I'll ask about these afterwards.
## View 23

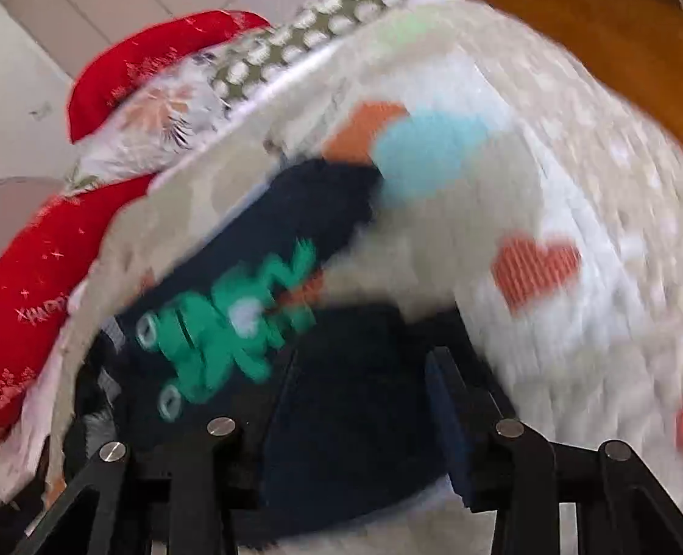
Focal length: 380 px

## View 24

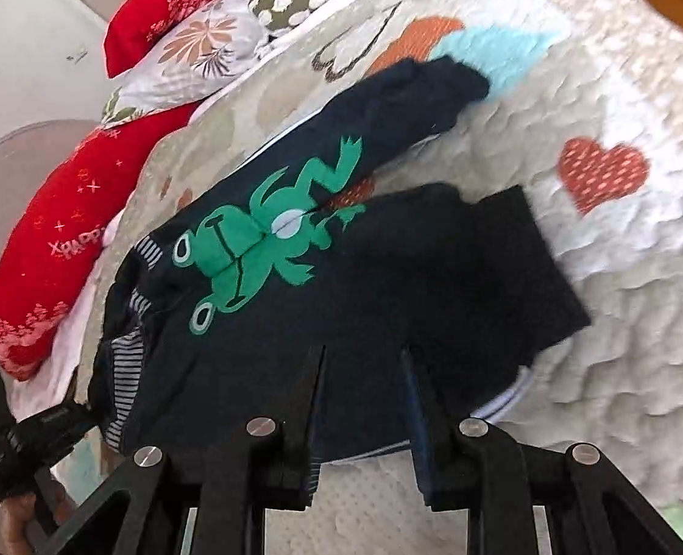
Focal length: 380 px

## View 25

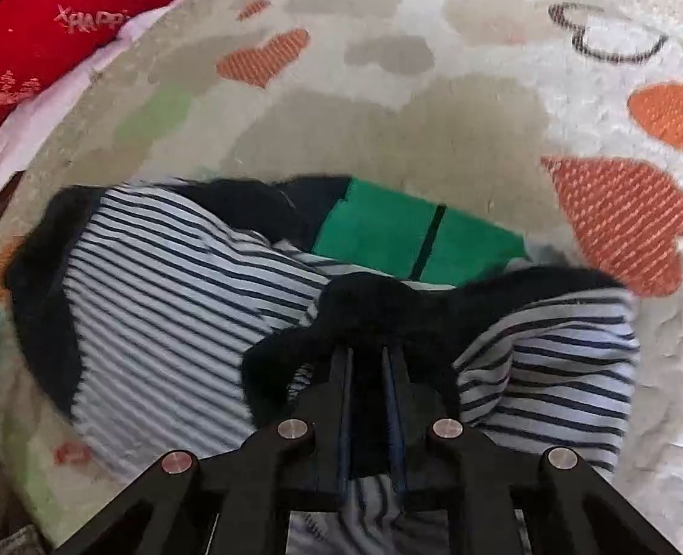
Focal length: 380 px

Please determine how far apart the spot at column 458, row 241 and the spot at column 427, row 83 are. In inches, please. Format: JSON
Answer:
{"answer_in": 5.3}
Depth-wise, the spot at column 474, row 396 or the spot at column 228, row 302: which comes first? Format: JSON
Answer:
{"answer": "spot at column 474, row 396"}
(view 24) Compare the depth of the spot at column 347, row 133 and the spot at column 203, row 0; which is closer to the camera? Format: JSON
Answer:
{"answer": "spot at column 347, row 133"}
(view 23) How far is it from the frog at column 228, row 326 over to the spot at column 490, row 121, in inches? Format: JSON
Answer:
{"answer_in": 9.2}
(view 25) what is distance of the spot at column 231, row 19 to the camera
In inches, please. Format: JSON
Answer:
{"answer_in": 14.0}
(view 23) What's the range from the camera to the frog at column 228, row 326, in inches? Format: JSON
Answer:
{"answer_in": 10.3}
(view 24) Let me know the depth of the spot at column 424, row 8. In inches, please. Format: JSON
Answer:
{"answer_in": 11.3}
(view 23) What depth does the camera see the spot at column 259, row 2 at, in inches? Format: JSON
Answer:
{"answer_in": 64.2}
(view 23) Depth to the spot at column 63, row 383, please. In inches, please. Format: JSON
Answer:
{"answer_in": 19.9}
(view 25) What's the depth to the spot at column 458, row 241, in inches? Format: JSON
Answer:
{"answer_in": 5.9}
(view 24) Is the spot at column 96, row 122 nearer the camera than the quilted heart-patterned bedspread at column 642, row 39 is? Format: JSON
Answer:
{"answer": false}
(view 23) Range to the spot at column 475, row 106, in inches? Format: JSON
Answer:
{"answer_in": 9.5}
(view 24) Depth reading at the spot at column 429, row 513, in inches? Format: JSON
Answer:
{"answer_in": 4.7}
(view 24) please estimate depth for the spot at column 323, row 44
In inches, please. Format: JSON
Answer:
{"answer_in": 17.2}
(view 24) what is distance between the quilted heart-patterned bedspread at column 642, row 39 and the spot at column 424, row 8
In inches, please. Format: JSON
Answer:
{"answer_in": 8.5}
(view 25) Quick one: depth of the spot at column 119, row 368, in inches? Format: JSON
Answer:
{"answer_in": 6.1}
